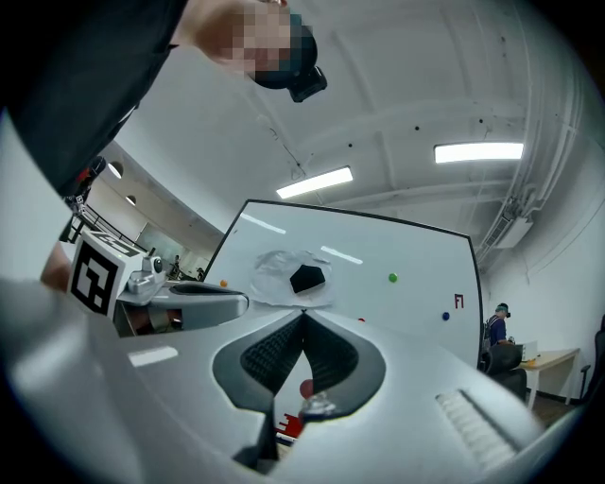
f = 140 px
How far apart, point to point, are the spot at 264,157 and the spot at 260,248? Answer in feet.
8.5
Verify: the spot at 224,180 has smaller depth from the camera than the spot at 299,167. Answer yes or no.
No
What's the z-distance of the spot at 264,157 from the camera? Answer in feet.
8.2
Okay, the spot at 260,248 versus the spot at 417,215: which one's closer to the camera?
spot at 260,248
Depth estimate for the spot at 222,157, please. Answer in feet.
8.6
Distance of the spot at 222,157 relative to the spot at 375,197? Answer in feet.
11.0
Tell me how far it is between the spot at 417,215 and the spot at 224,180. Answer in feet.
15.1
